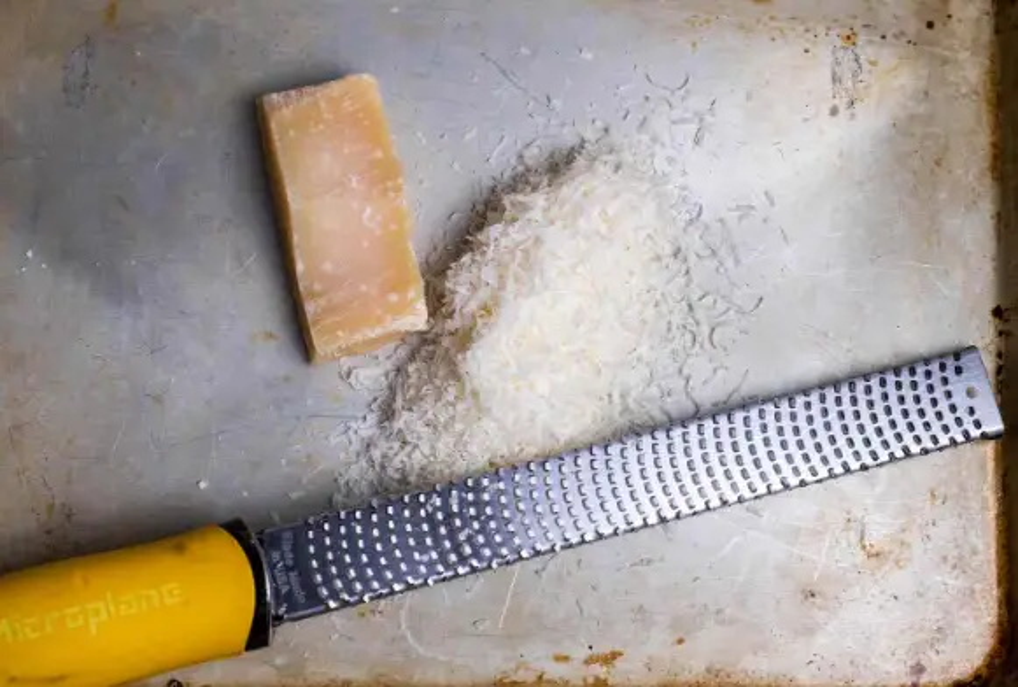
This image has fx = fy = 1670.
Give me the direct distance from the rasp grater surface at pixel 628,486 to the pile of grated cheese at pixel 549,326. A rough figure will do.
50 millimeters.

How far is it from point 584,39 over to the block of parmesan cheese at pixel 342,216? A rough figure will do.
94 millimeters.

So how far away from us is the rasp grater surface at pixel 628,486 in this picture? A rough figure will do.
466 millimeters.

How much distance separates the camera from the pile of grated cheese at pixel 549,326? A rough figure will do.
467 millimeters.

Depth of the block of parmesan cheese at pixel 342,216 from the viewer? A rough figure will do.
470 millimeters.

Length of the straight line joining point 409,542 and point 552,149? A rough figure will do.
125 millimeters.

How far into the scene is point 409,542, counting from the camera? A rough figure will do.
459 millimeters.

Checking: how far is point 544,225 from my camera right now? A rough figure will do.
467 millimeters.

